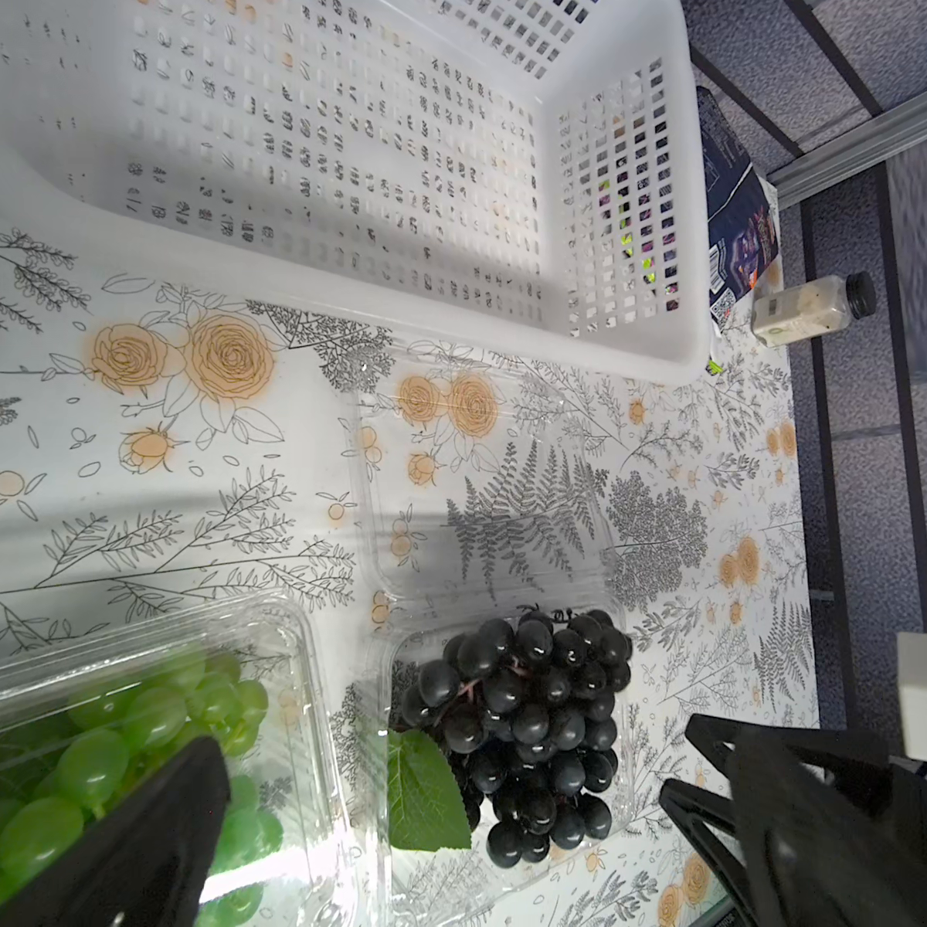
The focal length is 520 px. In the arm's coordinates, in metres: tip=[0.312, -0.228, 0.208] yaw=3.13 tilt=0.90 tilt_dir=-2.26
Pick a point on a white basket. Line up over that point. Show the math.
White basket: at (425, 165)
Going straight down, the gripper lands at: (222, 642)
Offset right in the picture ~ 0.095 m
Offset up in the picture ~ 0.265 m
Picture right, in the arm's axes = (cos(yaw), sin(yaw)) = (cos(3.13), sin(3.13)) = (-1.000, 0.012)
Picture up, in the arm's axes = (-sin(yaw), cos(yaw)) = (-0.012, -1.000)
Move = offset right * picture right + offset up * picture up = 0.095 * (-1.000, 0.012) + 0.265 * (-0.012, -1.000) = (-0.098, -0.264) m
Target = tip + move = (0.312, -0.228) + (-0.098, -0.264) = (0.214, -0.492) m
Distance to move = sqrt((-0.098)**2 + (-0.264)**2) = 0.282 m
Lined up already (within 0.02 m)? 0.282 >= 0.02, so no
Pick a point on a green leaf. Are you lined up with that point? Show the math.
Green leaf: at (419, 809)
Going straight down, the gripper lands at: (222, 642)
Offset right in the picture ~ 0.071 m
Offset up in the picture ~ -0.065 m
Picture right, in the arm's axes = (cos(yaw), sin(yaw)) = (cos(3.13), sin(3.13)) = (-1.000, 0.012)
Picture up, in the arm's axes = (-sin(yaw), cos(yaw)) = (-0.012, -1.000)
Move = offset right * picture right + offset up * picture up = 0.071 * (-1.000, 0.012) + (-0.065) * (-0.012, -1.000) = (-0.070, 0.066) m
Target = tip + move = (0.312, -0.228) + (-0.070, 0.066) = (0.242, -0.162) m
Distance to move = sqrt((-0.070)**2 + 0.066**2) = 0.096 m
Lined up (within 0.02 m)? 0.096 >= 0.02, so no
